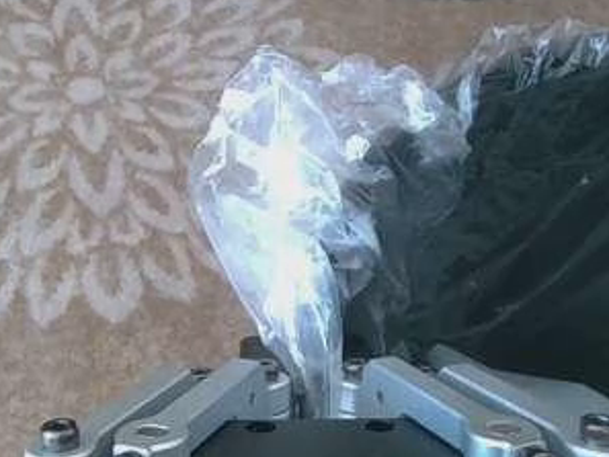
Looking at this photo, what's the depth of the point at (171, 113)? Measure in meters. Around 0.672 m.
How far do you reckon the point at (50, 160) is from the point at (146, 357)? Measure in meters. They're about 0.188 m apart.
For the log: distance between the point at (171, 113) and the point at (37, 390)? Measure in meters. Looks like 0.257 m.
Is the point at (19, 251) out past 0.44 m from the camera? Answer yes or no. Yes.
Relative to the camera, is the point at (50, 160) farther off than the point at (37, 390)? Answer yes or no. Yes.
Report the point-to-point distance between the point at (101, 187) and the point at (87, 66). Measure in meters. I'd say 0.135 m.
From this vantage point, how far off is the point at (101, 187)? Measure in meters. Estimated at 0.621 m.
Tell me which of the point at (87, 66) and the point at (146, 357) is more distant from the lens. The point at (87, 66) is further.
